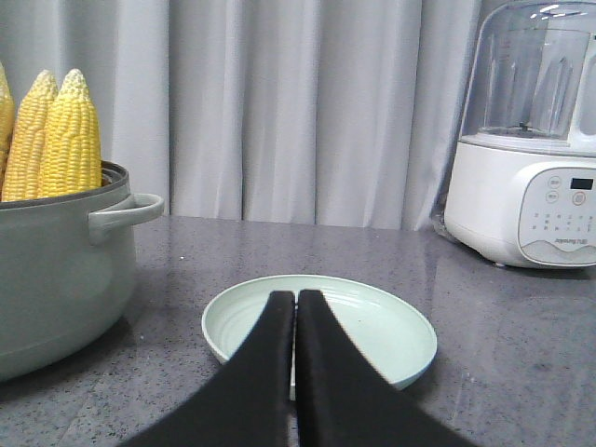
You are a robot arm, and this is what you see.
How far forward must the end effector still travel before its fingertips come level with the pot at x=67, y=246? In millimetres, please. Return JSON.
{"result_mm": 192}
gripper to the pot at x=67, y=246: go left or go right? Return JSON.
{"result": "left"}
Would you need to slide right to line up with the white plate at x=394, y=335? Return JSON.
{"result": true}
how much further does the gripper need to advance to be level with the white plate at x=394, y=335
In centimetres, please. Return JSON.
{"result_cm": 23.7}
